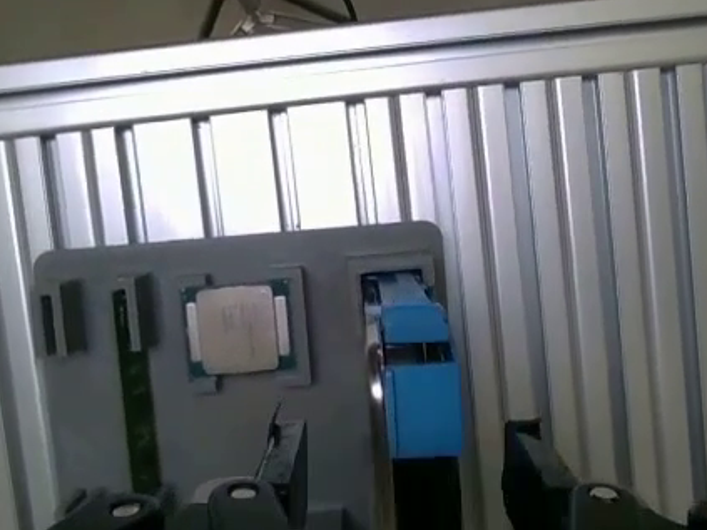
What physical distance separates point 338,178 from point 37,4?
957 millimetres

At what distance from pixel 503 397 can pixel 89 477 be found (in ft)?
0.711

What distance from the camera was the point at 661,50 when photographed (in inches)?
12.76

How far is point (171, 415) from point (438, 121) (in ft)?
0.659

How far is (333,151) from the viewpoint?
12.96 inches

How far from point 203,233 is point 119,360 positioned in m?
0.074

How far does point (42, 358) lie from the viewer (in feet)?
1.098

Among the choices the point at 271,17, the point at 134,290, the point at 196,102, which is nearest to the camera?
the point at 134,290

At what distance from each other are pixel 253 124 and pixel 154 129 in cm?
5.0

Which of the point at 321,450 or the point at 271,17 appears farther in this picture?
the point at 271,17

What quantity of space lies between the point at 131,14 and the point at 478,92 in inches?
35.14

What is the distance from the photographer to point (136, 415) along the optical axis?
319mm

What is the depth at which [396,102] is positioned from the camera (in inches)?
12.90

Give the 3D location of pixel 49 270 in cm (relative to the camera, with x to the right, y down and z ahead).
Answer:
(-15.2, 0.2, 32.6)

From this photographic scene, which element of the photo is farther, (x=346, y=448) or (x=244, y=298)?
(x=346, y=448)

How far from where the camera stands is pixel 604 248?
335 millimetres

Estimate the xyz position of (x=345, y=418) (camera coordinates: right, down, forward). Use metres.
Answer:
(-0.004, 0.077, 0.333)

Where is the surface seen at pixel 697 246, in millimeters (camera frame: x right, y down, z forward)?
(177, -10, 332)

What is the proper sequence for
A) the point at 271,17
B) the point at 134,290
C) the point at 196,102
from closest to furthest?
the point at 134,290 → the point at 196,102 → the point at 271,17

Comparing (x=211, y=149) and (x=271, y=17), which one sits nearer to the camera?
(x=211, y=149)

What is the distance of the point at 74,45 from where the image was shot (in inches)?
41.44

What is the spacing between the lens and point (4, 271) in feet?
1.100

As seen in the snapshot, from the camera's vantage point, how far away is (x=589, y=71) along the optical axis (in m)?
0.325
